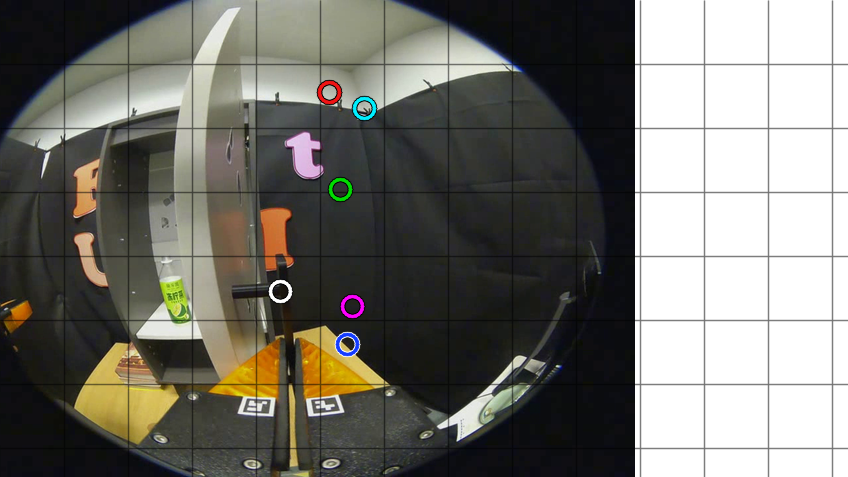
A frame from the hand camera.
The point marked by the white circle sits 5 inches from the camera.
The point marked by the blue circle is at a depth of 46 inches.
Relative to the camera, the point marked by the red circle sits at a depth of 67 inches.
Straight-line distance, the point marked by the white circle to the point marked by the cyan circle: 61 inches.
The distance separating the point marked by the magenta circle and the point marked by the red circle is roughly 87 inches.
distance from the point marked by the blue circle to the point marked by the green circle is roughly 41 inches
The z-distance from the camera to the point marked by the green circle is 43 inches.
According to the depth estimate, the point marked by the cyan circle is 47 inches from the camera.
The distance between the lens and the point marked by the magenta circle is 45 inches.
